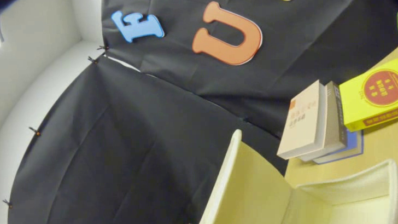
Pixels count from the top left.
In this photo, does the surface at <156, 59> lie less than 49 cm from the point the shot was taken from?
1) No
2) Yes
1)
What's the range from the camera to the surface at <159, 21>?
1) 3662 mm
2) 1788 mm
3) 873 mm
3)
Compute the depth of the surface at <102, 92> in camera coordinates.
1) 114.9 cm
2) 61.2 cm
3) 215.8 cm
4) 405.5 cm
1)
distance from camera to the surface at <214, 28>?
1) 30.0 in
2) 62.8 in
1)
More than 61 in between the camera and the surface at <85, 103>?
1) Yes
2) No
2)
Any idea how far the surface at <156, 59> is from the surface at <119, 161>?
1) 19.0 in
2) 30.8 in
2)
